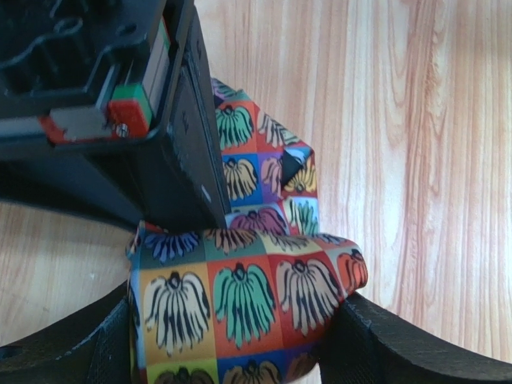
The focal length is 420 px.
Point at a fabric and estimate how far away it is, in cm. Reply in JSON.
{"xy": [241, 287], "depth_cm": 10.7}
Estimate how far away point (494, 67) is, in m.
0.213
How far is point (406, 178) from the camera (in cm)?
19.4
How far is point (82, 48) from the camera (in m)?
0.070
